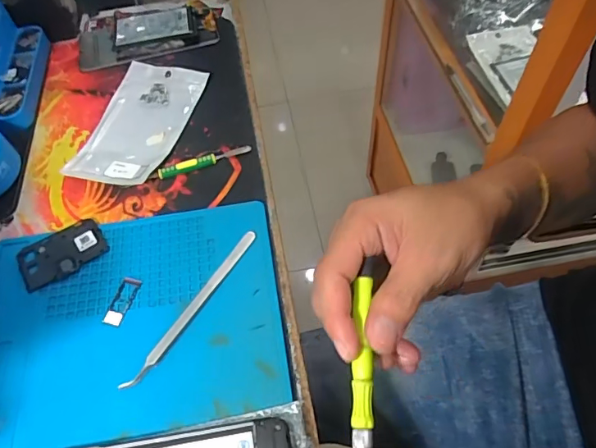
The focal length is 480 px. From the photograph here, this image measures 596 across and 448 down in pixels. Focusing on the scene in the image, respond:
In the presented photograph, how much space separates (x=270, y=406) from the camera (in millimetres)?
313

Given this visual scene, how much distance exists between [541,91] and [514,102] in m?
0.05

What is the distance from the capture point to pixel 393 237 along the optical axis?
0.850ft

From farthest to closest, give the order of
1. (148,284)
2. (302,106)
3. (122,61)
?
1. (302,106)
2. (122,61)
3. (148,284)

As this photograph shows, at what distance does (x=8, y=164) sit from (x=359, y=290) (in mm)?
346

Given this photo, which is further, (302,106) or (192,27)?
(302,106)

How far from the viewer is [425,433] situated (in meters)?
0.47

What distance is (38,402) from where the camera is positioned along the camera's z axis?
32.1 cm

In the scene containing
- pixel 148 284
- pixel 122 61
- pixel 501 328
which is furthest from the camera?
pixel 122 61

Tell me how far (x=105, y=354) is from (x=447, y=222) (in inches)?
9.96

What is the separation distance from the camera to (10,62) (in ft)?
1.62

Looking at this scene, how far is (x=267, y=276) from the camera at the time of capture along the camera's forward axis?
372 millimetres

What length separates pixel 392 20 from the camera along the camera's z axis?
85.5 cm

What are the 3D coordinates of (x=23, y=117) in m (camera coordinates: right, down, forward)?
(-0.271, -0.105, 0.461)

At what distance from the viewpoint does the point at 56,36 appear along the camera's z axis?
1.824 feet

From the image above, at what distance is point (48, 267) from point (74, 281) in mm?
26

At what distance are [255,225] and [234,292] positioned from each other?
0.06m

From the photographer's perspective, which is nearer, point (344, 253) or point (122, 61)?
point (344, 253)

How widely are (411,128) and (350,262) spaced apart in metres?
0.82

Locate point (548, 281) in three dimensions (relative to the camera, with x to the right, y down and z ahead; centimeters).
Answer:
(26.8, 6.1, 51.9)

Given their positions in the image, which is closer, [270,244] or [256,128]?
[270,244]

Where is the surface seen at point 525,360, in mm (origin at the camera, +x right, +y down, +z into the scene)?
(214, 128, 453)

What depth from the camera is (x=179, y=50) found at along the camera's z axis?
53.3cm
